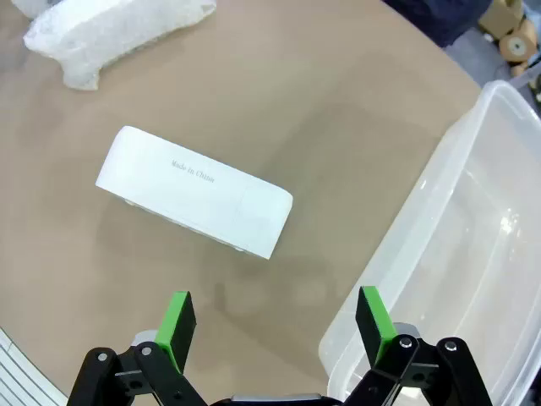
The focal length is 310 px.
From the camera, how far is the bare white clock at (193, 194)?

7.5 inches

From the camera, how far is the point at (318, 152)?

11.2 inches

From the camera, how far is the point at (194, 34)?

11.2 inches

